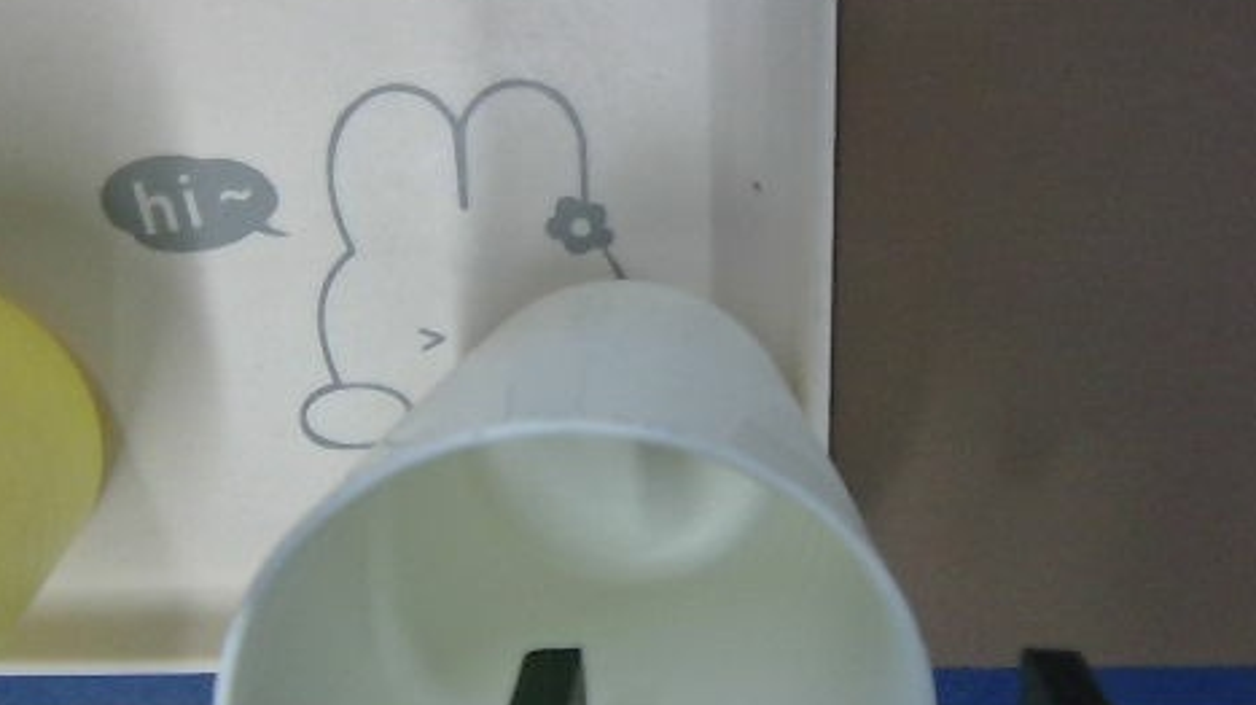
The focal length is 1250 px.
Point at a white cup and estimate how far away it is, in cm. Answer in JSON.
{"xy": [617, 488], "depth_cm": 21.7}
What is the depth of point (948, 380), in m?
0.214
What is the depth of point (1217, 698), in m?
0.233
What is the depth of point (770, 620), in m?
0.195
